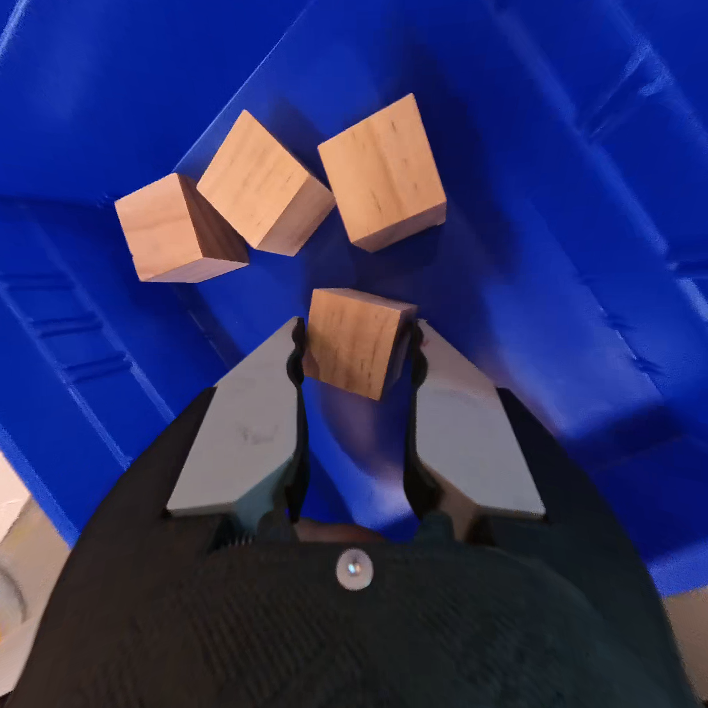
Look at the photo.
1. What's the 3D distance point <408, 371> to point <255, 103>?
16 cm
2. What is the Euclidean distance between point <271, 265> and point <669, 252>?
16 cm
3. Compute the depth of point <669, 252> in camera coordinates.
9 cm
